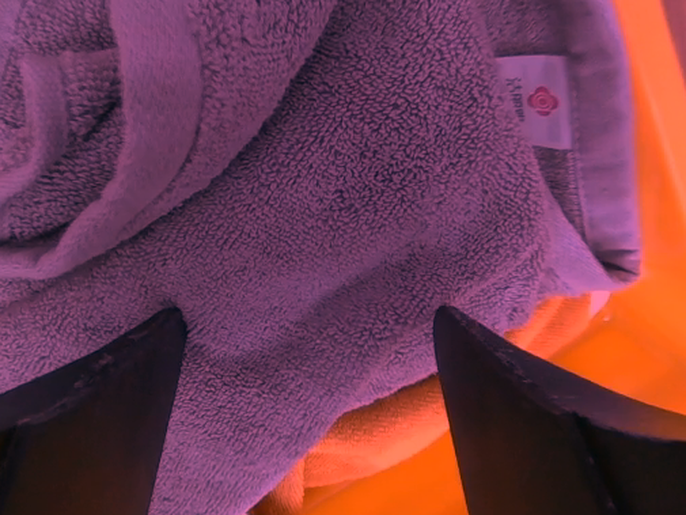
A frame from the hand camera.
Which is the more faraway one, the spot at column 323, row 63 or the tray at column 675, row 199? the tray at column 675, row 199
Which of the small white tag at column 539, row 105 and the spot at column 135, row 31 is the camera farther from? the small white tag at column 539, row 105
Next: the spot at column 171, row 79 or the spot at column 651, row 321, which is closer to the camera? the spot at column 171, row 79
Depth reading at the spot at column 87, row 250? 4.7 in
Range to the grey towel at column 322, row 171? 5.1 in
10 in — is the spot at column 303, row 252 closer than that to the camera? yep
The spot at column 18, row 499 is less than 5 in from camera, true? yep
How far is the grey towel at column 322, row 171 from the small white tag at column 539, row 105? 2.9 in
